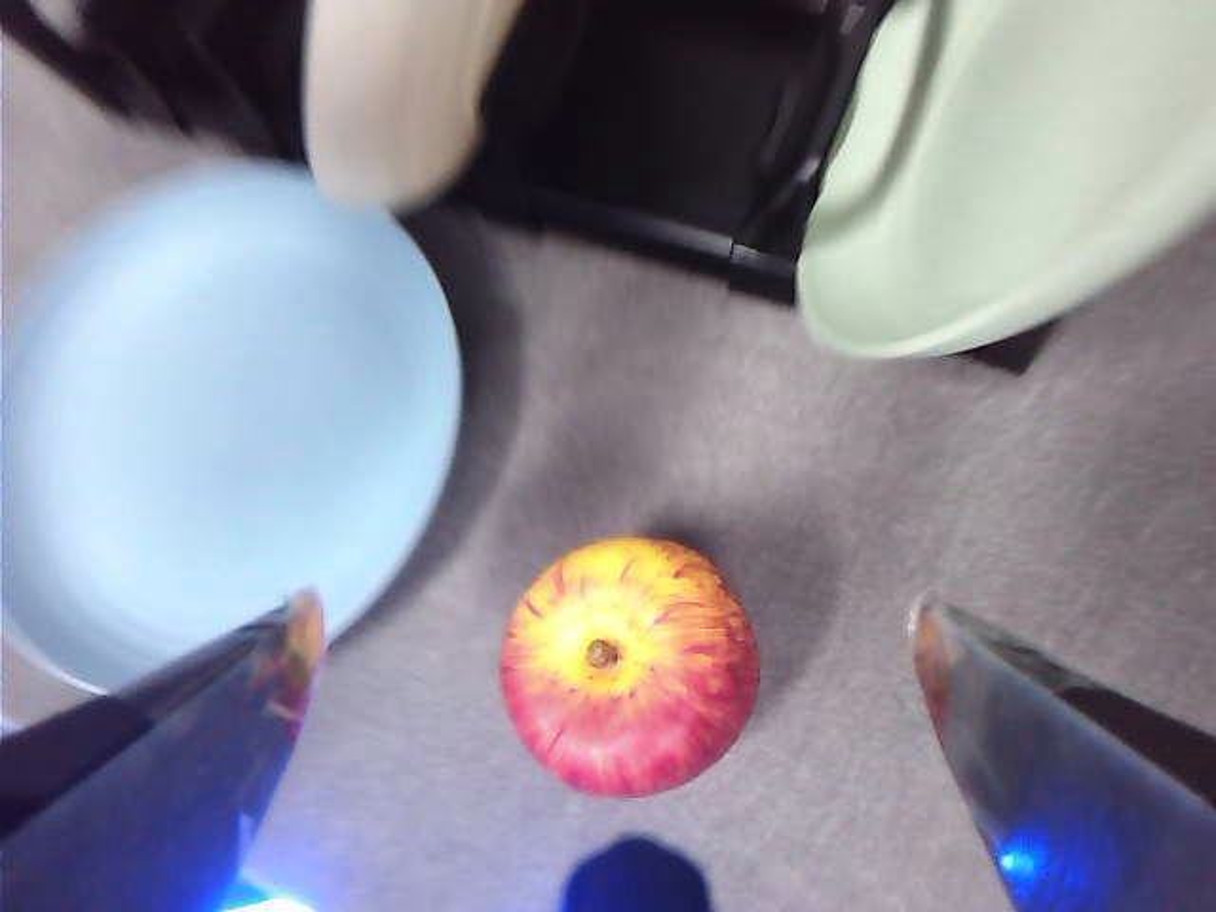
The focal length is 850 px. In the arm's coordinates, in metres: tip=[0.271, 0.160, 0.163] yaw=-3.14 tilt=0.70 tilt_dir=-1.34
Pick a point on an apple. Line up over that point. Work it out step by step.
Apple: pixel (631, 662)
Spot straight below the gripper: (683, 660)
Gap right in the image ≈ -0.014 m
Gap up in the image ≈ -0.001 m
Image right, in the arm's axes = (cos(yaw), sin(yaw)) = (cos(-3.14), sin(-3.14)) = (-1.000, -0.002)
Image up, in the arm's axes = (-sin(yaw), cos(yaw)) = (0.002, -1.000)
Move = gap right * image right + gap up * image up = -0.014 * (-1.000, -0.002) + (-0.001) * (0.002, -1.000) = (0.014, 0.001) m
Target = tip + move = (0.271, 0.160) + (0.014, 0.001) = (0.285, 0.161) m
Length of the move = sqrt(0.014^2 + 0.001^2) = 0.014 m
Lined up already (within 0.02 m)? 0.014 < 0.02, so yes
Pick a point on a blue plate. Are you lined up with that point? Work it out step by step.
Blue plate: pixel (211, 409)
Spot straight below the gripper: (683, 660)
Gap right in the image ≈ -0.189 m
Gap up in the image ≈ 0.099 m
Image right, in the arm's axes = (cos(yaw), sin(yaw)) = (cos(-3.14), sin(-3.14)) = (-1.000, -0.002)
Image up, in the arm's axes = (-sin(yaw), cos(yaw)) = (0.002, -1.000)
Move = gap right * image right + gap up * image up = -0.189 * (-1.000, -0.002) + 0.099 * (0.002, -1.000) = (0.189, -0.099) m
Target = tip + move = (0.271, 0.160) + (0.189, -0.099) = (0.460, 0.061) m
Length of the move = sqrt(0.189^2 + (-0.099)^2) = 0.213 m
Lined up (within 0.02 m)? 0.213 >= 0.02, so no
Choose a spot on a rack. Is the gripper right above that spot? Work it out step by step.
Rack: pixel (654, 141)
Spot straight below the gripper: (683, 660)
Gap right in the image ≈ -0.015 m
Gap up in the image ≈ 0.192 m
Image right, in the arm's axes = (cos(yaw), sin(yaw)) = (cos(-3.14), sin(-3.14)) = (-1.000, -0.002)
Image up, in the arm's axes = (-sin(yaw), cos(yaw)) = (0.002, -1.000)
Move = gap right * image right + gap up * image up = -0.015 * (-1.000, -0.002) + 0.192 * (0.002, -1.000) = (0.015, -0.192) m
Target = tip + move = (0.271, 0.160) + (0.015, -0.192) = (0.286, -0.032) m
Length of the move = sqrt(0.015^2 + (-0.192)^2) = 0.193 m
Lined up (within 0.02 m)? 0.193 >= 0.02, so no
